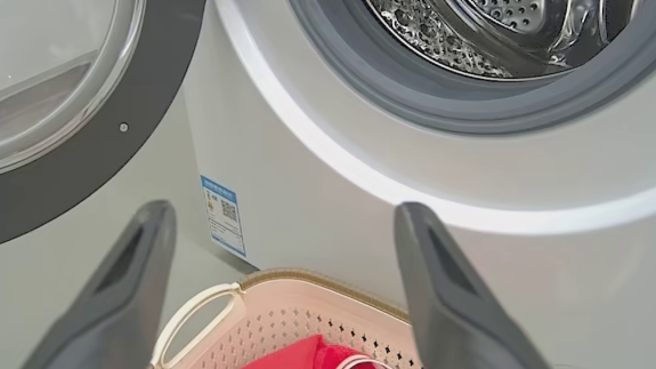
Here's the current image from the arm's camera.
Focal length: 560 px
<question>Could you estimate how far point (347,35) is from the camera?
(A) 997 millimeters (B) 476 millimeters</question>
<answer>B</answer>
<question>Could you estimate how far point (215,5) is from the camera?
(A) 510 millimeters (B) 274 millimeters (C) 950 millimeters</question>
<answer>A</answer>
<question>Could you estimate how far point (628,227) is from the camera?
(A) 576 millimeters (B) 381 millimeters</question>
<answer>B</answer>
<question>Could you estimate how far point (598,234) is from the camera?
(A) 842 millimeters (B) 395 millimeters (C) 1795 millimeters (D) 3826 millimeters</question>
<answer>B</answer>
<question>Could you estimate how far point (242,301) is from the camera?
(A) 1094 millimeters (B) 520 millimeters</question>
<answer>B</answer>
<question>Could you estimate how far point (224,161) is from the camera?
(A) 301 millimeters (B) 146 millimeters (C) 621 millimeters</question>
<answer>C</answer>
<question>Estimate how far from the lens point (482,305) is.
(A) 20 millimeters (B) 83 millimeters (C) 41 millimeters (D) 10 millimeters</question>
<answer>B</answer>
